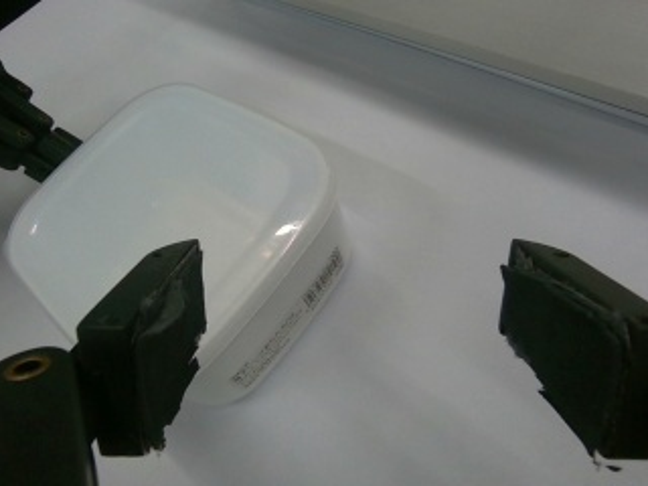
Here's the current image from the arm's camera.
Question: For this image, determine the depth of point (584,367). Measure in centimetres. Use a full sentence.
Answer: Measured from the camera, point (584,367) is 7.3 cm away.

Question: How far does the camera sit from point (440,98)? Measure in centimetres. Use a full sentence.
Answer: In camera coordinates, point (440,98) has a depth of 25.0 cm.

Question: Is point (426,96) nearer the camera than point (266,308) is?
Answer: no

Question: what is distance of point (424,276) to the camera
Measure in centimetres. Use a full sentence.
Answer: From the look of it, point (424,276) is 20.2 cm from the camera.

Question: Give me the depth of point (468,39). Measure in centimetres. Use a full sentence.
Answer: The distance between the lens and point (468,39) is 24.6 cm.

Question: Range to point (432,69)? Measure in centimetres. Use a full sentence.
Answer: From the look of it, point (432,69) is 26.2 cm from the camera.

Question: What's the straight distance from point (468,39) over to point (426,96)? Measure in centimetres. Use a full sentence.
Answer: As the crow flies, point (468,39) to point (426,96) is 3.8 cm.

